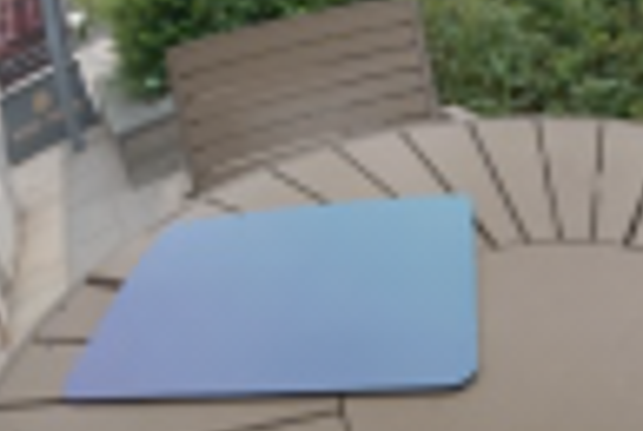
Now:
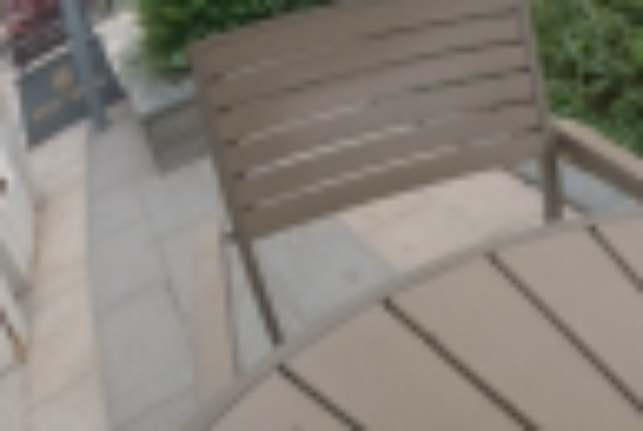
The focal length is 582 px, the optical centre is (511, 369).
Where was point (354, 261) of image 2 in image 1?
hidden
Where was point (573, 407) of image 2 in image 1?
[352, 199]
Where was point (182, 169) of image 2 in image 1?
[153, 182]
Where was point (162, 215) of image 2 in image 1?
[134, 222]
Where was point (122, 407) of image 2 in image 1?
hidden
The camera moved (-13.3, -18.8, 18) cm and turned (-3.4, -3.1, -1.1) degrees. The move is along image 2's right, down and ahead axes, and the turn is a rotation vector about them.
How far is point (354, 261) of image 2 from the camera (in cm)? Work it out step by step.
Match in image 1: hidden, so can't triangulate
Depth by eye ≈ 163.9 cm
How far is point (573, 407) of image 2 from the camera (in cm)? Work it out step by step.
Match in image 1: (352, 199)
Lens distortion: too large to triangulate
Depth by eye ≈ 27.2 cm
